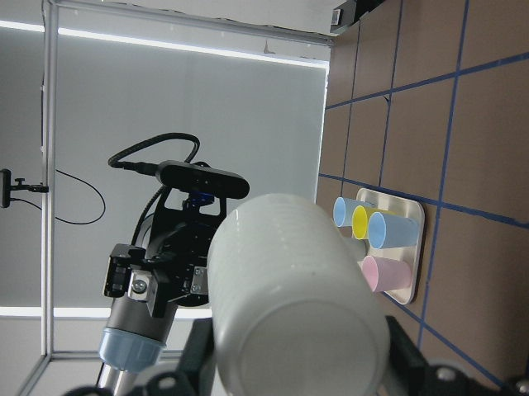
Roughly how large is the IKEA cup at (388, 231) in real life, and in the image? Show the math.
Physical span: about 9.6 cm
Edges: (368, 231), (417, 231)
Apparent span = 417 - 368 = 49 px
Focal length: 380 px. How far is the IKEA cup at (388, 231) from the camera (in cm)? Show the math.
Distance = focal length * physical span / apparent span = 380 * 9.6 / 49 = 74.4 cm
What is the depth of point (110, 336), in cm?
41.8
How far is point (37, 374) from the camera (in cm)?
115.5
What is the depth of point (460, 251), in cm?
65.6
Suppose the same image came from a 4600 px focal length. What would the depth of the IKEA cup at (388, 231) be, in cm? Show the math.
Distance = focal length * physical span / apparent span = 4600 * 9.6 / 49 = 901.2 cm
